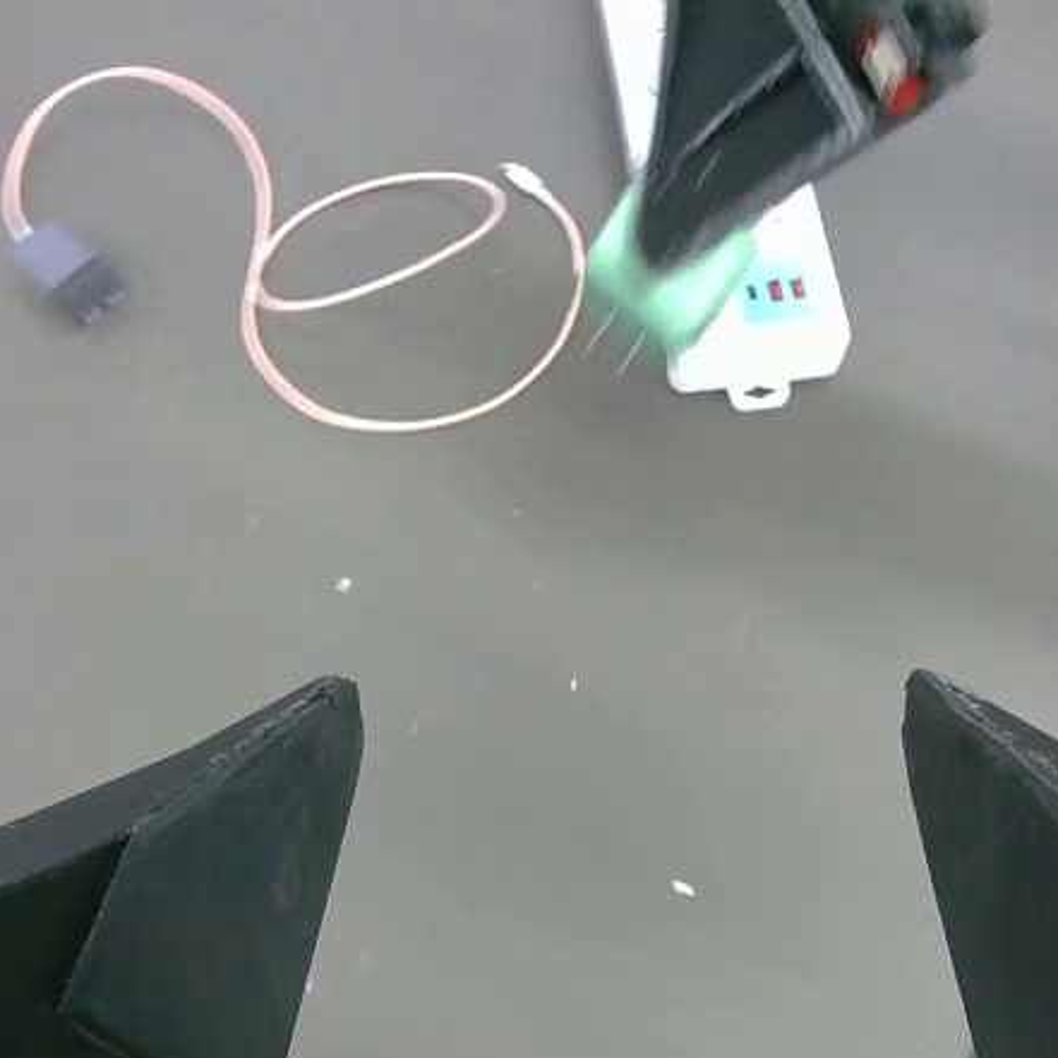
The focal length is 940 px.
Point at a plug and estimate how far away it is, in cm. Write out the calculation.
Pixel: (73, 277)
Edges: (44, 295), (90, 249)
Apparent size = √((90 - 44)² + (295 - 249)²) = 65 px
True size ≈ 2.9 cm
Depth = focal length · true size / apparent size = 940 · 2.9 / 65 = 41.9 cm
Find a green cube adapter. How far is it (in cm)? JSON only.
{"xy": [675, 301], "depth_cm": 27.3}
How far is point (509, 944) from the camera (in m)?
0.349
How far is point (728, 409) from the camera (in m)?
0.424
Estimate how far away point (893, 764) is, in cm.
37.2
